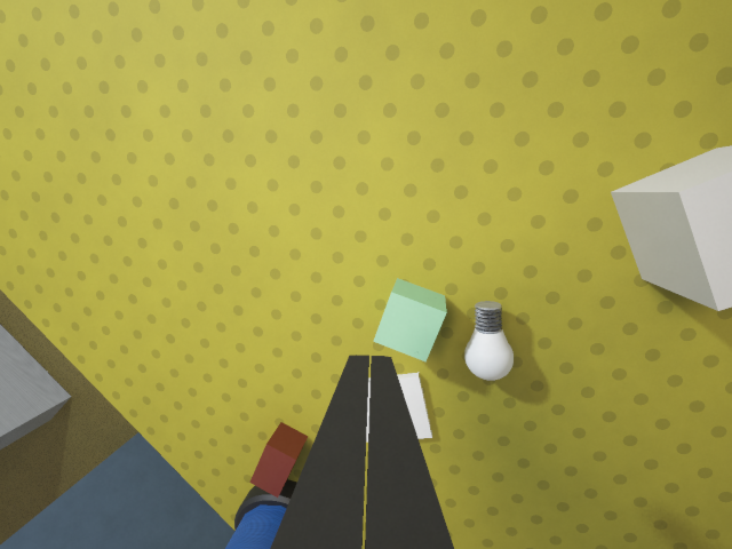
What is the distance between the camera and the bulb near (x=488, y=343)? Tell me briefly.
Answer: It's 0.216 metres away.
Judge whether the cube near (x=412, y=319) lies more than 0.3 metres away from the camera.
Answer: no
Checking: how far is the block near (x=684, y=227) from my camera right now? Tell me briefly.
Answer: Around 0.155 metres.
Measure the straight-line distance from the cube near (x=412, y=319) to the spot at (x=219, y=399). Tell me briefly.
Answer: roughly 0.199 metres
